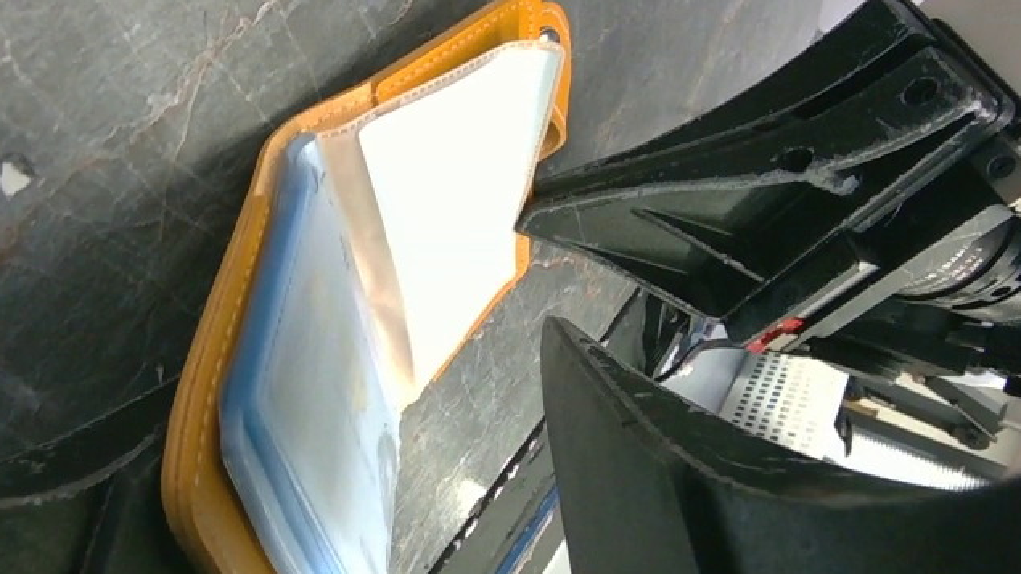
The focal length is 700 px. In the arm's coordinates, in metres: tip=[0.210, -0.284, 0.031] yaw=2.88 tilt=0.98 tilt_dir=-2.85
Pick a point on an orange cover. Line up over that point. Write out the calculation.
Orange cover: at (203, 512)
Going straight down, the gripper lands at: (366, 315)
Gap right in the picture: about -0.066 m
Gap up in the picture: about 0.015 m (as if seen from straight overhead; perspective puts the point's pixel below the landing spot)
Picture right, in the arm's axes = (cos(yaw), sin(yaw)) = (cos(2.88), sin(2.88)) = (-0.966, 0.259)
Picture up, in the arm's axes = (-sin(yaw), cos(yaw)) = (-0.259, -0.966)
Move = gap right * picture right + gap up * picture up = -0.066 * (-0.966, 0.259) + 0.015 * (-0.259, -0.966) = (0.060, -0.032) m
Target = tip + move = (0.210, -0.284) + (0.060, -0.032) = (0.270, -0.316) m
Distance to move = sqrt(0.060^2 + (-0.032)^2) = 0.068 m
Lined up before the move (within 0.02 m)? 0.068 >= 0.02, so no
